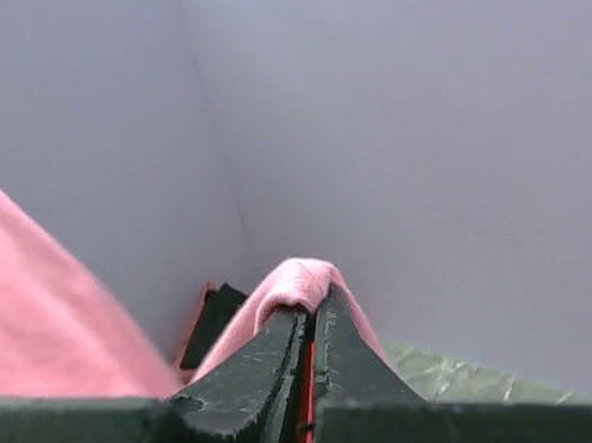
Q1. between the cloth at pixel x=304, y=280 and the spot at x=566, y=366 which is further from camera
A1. The spot at x=566, y=366.

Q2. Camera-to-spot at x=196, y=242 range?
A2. 114.8 cm.

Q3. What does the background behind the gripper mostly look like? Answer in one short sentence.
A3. It is mostly plain, pale grey surfaces that meet at a corner.

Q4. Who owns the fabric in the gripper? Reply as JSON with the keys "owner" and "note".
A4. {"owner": null, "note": "The photo doesn't show who owns the fabric."}

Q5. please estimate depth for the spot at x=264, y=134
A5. 105.3 cm.

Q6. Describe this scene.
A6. A dark gripper with worn jaws is holding a piece of pink cloth, and more pink fabric is visible on the left. Behind it are plain grey surfaces, with a dark object with a reddish edge lower down and a patch of pale green patterned surface at the lower right.

